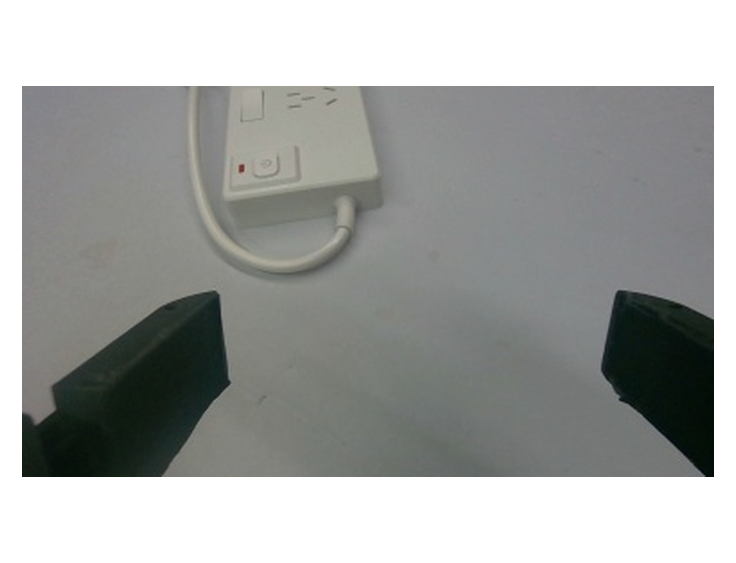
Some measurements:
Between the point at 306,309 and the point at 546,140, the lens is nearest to the point at 306,309.
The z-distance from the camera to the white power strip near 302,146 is nine inches.
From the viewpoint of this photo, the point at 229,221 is nine inches away.
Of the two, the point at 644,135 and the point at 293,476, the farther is the point at 644,135.
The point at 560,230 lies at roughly eight inches from the camera.
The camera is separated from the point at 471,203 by nine inches.
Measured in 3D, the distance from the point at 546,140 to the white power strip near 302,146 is six inches.
